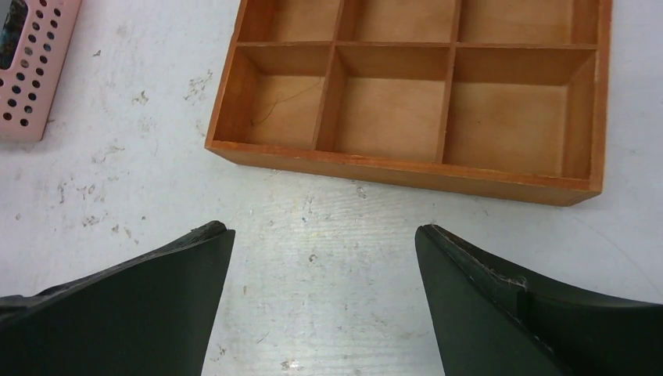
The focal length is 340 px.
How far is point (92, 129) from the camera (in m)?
0.361
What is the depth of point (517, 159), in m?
0.240
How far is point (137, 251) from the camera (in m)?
0.313
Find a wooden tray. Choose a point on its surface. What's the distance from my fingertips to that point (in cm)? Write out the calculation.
Where the fingertips would meet: at (322, 229), depth ~ 14.9 cm
Wooden tray: at (391, 168), depth ~ 21.9 cm
Forward = object depth - fingertip depth = 21.9 - 14.9 = 7.0 cm
Right of the fingertips ~ 4.3 cm
Down from the fingertips ~ -3.0 cm
Distance = sqrt(forward**2 + right**2 + down**2) = sqrt(7.0**2 + 4.3**2 + (-3.0)**2) = 8.7 cm
